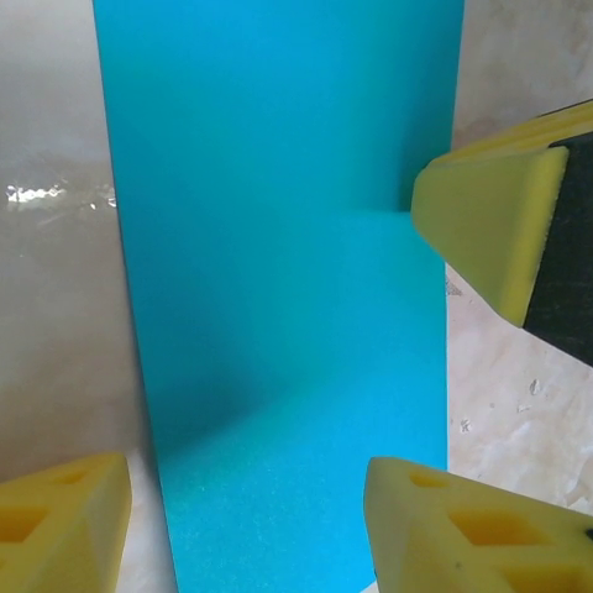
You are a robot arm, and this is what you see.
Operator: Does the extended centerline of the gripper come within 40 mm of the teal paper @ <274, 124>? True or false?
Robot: False.
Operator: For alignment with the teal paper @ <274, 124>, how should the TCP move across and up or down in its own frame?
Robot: 0.5 cm to the right and 6.1 cm up.
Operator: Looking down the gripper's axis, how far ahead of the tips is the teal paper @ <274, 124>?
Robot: Roughly 3.8 cm.
